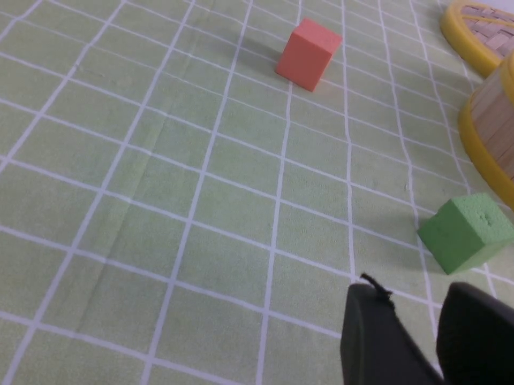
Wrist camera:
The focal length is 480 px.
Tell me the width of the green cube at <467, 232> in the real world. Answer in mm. 48 mm
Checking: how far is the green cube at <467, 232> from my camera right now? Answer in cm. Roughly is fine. 28 cm
